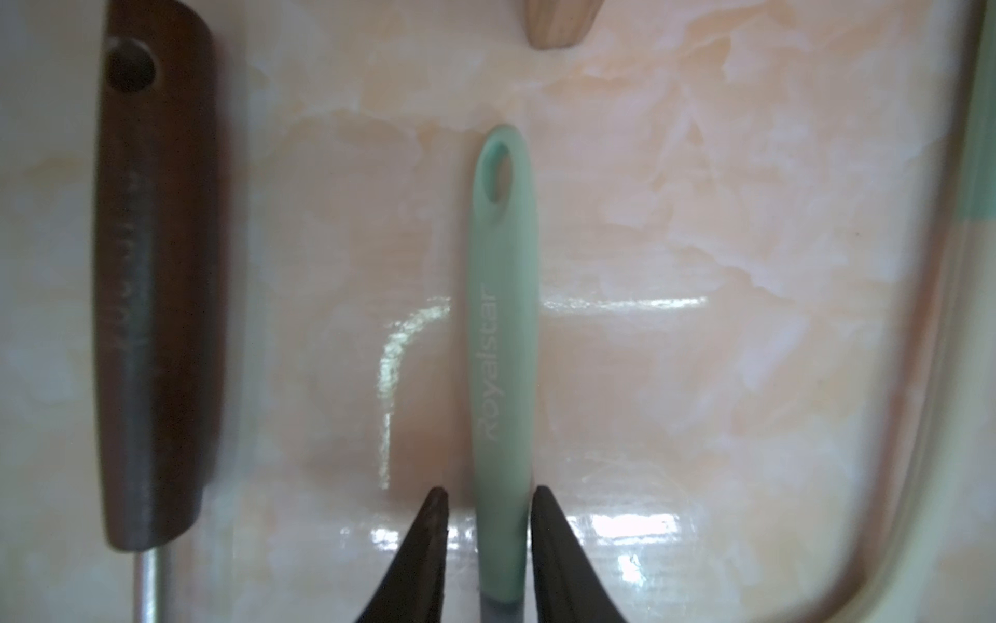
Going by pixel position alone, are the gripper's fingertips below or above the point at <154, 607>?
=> Above.
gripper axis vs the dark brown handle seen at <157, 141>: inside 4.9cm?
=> No.
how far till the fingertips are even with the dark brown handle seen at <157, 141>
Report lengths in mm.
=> Approximately 21mm.
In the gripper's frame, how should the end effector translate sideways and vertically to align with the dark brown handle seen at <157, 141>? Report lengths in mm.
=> 73mm left and 83mm up.
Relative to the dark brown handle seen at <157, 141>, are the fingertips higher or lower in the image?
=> Lower.
